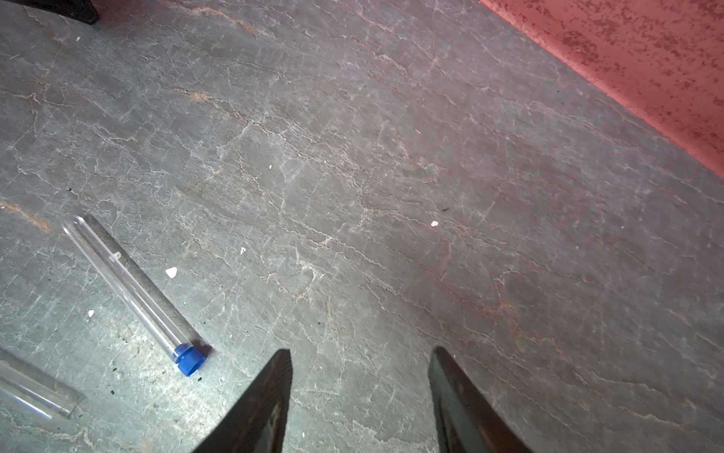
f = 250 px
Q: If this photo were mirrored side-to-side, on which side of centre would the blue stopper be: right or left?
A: Right
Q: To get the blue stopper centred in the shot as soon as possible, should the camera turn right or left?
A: Left
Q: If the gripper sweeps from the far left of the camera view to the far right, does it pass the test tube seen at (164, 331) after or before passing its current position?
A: Before
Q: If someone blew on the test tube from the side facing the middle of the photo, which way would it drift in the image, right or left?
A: Left
